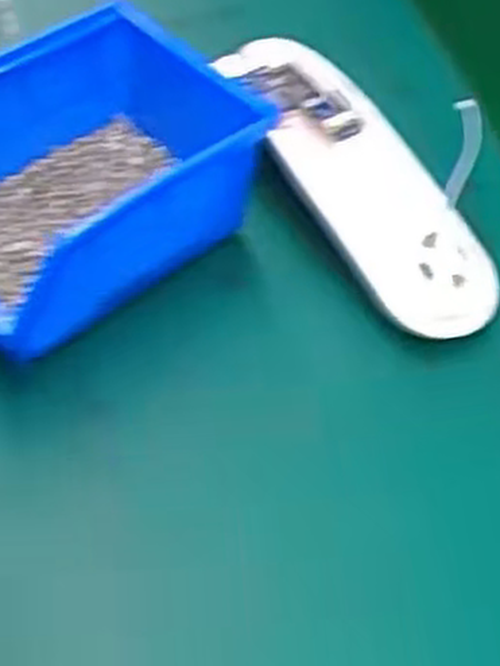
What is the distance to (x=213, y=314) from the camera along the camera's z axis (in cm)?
44.8

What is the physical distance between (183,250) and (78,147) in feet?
0.274

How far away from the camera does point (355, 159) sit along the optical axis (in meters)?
0.454

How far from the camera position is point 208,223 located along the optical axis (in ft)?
1.428

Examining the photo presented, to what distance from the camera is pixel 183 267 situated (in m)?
0.451

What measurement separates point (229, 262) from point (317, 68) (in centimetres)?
10.5

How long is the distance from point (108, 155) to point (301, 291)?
0.112m

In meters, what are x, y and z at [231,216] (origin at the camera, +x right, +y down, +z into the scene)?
(-0.008, -0.052, 0.453)

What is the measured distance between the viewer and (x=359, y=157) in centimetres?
45.5

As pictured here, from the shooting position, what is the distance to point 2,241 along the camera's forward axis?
1.425ft

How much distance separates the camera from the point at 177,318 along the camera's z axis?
44.7 cm

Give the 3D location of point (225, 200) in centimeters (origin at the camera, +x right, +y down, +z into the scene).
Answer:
(-1.0, -5.7, 43.8)

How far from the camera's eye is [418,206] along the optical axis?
439mm

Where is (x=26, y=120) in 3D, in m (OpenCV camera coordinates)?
(-0.100, -0.095, 0.453)

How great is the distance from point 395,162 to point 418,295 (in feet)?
0.211

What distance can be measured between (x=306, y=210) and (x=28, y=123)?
0.131 metres

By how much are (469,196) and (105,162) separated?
0.170 meters

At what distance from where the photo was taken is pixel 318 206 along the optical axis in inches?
17.49
